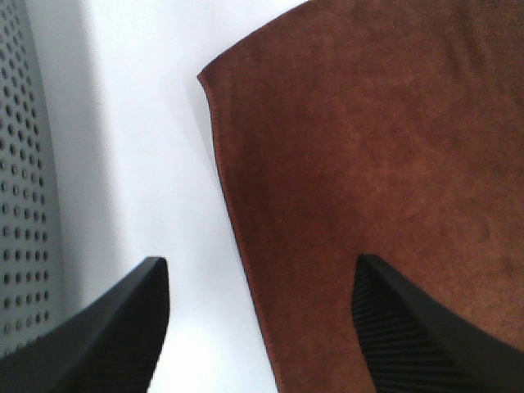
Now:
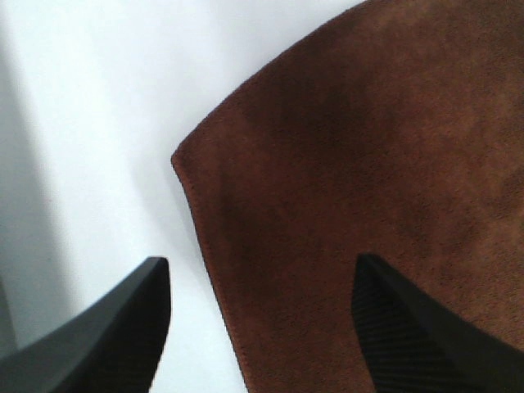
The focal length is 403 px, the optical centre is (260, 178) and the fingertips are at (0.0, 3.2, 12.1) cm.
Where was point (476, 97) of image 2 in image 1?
[413, 62]
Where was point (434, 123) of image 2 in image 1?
[385, 77]
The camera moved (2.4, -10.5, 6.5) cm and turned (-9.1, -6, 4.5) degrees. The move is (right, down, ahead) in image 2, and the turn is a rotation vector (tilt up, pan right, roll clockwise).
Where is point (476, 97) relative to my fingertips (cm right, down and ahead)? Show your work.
Match in image 1: (413, 62)
Lens distortion: small
Without the rotation = (413, 62) rotated by (9.1, 6, -4.5) degrees = (462, -34)
Disparity in y = -34 - 97 = -131 px
Pixels from centre = -34 - 178 = -212 px
Depth = (focal length * move down - pixels from centre * move ahead) / disparity = (403 * (-10.5) - (-212) * 6.5) / (-131) = (-4231.5 - (-1378)) / (-131) = -2853.5 / (-131) = 21.8 cm
Right of the camera: about 11.5 cm
Down from the camera: about -4.4 cm
From the fingertips = (right, down, depth) - fingertips = (11.5, -4.4, 21.8) - (0.0, 3.2, 12.1) = (11.5, -7.6, 9.7) cm
Between the fingers? no
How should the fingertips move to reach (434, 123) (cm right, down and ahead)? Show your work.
Match in image 1: (385, 77)
Lens distortion: small
Without the rotation = (385, 77) rotated by (9.1, 6, -4.5) degrees = (430, -13)
Disparity in y = -13 - 123 = -136 px
Pixels from centre = -13 - 178 = -191 px
Depth = (focal length * move down - pixels from centre * move ahead) / disparity = (403 * (-10.5) - (-191) * 6.5) / (-136) = (-4231.5 - (-1241.5)) / (-136) = -2990 / (-136) = 22.0 cm
Right of the camera = (x - centre x) * depth / focal length = (434 - 260) * 22.0 / 403 = 9.5 cm
Down from the camera = (y - centre y) * depth / focal length = (123 - 178) * 22.0 / 403 = -3.0 cm
From the fingertips = (right, down, depth) - fingertips = (9.5, -3.0, 22.0) - (0.0, 3.2, 12.1) = (9.5, -6.2, 9.9) cm
Between the fingers? no
